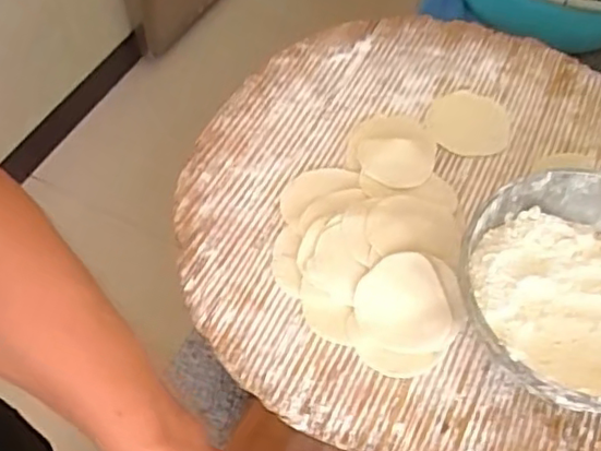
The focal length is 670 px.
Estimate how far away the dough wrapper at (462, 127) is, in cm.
57.6
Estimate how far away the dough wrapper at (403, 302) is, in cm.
47.7
